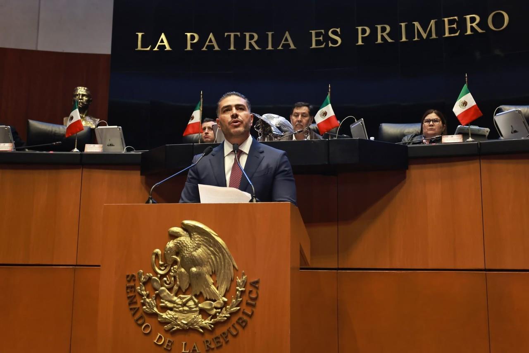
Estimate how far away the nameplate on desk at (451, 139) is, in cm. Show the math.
Edges: (441, 139), (462, 138)
Actual span ≈ 13.9 cm
Span in the image = √((462 - 441)² + (139 - 138)²) = 21 px
Focal length ≈ 540 px
Depth = focal length × actual span / span in the image = 540 × 13.9 / 21 = 357.4 cm
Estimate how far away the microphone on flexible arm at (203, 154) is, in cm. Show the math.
Edges: (147, 203), (208, 147)
Actual span ≈ 40.6 cm
Span in the image = √((208 - 147)² + (203 - 147)²) = 83 px
Depth = focal length × actual span / span in the image = 540 × 40.6 / 83 = 264.1 cm
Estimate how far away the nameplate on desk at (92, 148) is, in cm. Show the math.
Edges: (84, 148), (102, 148)
Actual span ≈ 13.8 cm
Span in the image = 102 - 84 = 18 px
Depth = focal length × actual span / span in the image = 540 × 13.8 / 18 = 414.0 cm
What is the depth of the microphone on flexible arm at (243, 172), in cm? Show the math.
Edges: (233, 145), (254, 202)
Actual span ≈ 28.7 cm
Span in the image = √((254 - 233)² + (202 - 145)²) = 61 px
Depth = focal length × actual span / span in the image = 540 × 28.7 / 61 = 254.1 cm
